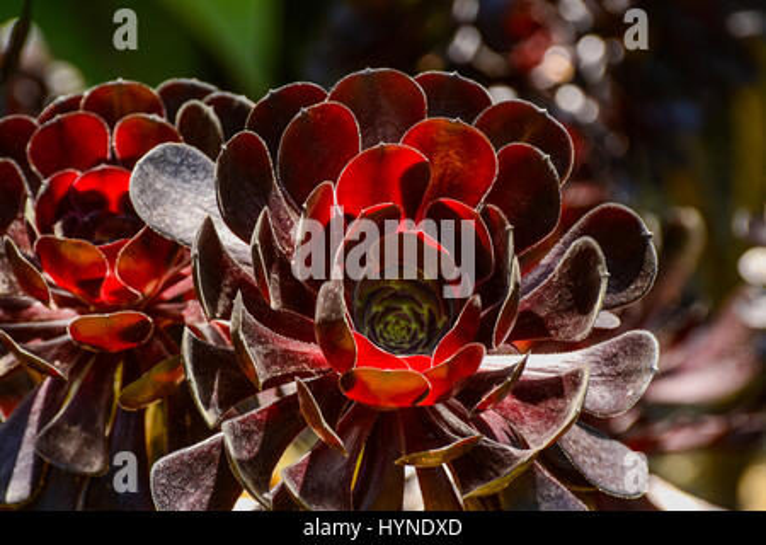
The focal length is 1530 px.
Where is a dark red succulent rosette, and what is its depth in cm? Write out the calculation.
Position in the image: (397, 329)
Edge pixels: (131, 196), (637, 395)
Span in the image = √((637 − 131)² + (395 − 196)²) = 544 px
Actual span ≈ 18.0 cm
Distance = focal length × actual span / span in the image = 1530 × 18.0 / 544 = 50.6 cm
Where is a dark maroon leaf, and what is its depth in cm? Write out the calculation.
Position in the image: (615, 249)
Edge pixels: (525, 276), (656, 252)
Span in the image = √((656 − 525)² + (276 − 252)²) = 133 px
Actual span ≈ 4.6 cm
Distance = focal length × actual span / span in the image = 1530 × 4.6 / 133 = 52.9 cm
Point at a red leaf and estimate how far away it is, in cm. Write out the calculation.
Position in the image: (317, 149)
Edge pixels: (288, 193), (344, 106)
Span in the image = √((344 − 288)² + (193 − 106)²) = 103 px
Actual span ≈ 3.5 cm
Distance = focal length × actual span / span in the image = 1530 × 3.5 / 103 = 52.0 cm
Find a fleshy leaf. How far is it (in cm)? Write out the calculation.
Position in the image: (610, 370)
Edge pixels: (530, 368), (656, 367)
Span in the image = √((656 − 530)² + (368 − 367)²) = 126 px
Actual span ≈ 4.2 cm
Distance = focal length × actual span / span in the image = 1530 × 4.2 / 126 = 51.0 cm
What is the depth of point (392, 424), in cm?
50.8
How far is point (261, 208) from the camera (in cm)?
51.1
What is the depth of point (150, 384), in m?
0.518
